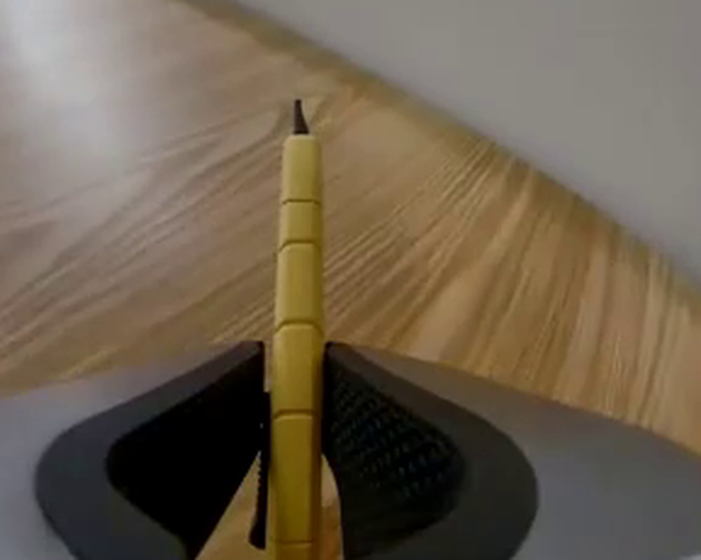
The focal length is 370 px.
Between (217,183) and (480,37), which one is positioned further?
(480,37)

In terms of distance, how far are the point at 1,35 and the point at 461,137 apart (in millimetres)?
483

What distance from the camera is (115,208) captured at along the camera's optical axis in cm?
17.6

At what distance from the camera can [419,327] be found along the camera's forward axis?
7.34 inches

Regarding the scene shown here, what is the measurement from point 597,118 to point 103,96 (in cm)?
37.2

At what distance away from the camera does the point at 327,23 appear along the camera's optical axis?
30.3 cm

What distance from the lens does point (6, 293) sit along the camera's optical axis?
138mm

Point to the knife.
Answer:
[293,293]

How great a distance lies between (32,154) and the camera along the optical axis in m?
0.175

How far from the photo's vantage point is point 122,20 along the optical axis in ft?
0.917

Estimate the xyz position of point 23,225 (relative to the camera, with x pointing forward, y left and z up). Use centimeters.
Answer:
(15.4, 17.6, 1.9)

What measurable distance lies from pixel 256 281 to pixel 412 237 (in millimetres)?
92

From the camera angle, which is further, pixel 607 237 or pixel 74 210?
pixel 607 237

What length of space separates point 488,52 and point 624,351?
0.226 m

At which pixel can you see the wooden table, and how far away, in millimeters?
(86,217), 168 millimeters

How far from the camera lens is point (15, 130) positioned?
0.180 meters

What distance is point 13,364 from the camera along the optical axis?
127 millimetres

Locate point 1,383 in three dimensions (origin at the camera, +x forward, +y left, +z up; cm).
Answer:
(12.2, 14.5, -5.5)
